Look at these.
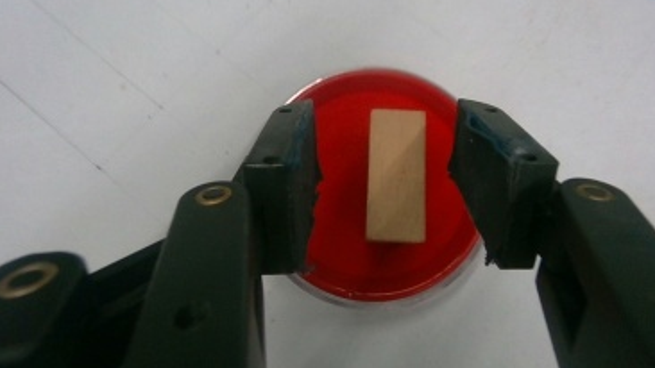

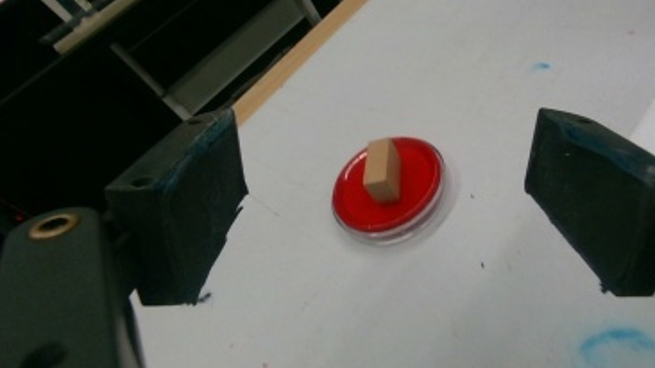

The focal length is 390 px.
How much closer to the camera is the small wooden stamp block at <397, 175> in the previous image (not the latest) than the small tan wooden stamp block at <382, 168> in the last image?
5.0 inches.

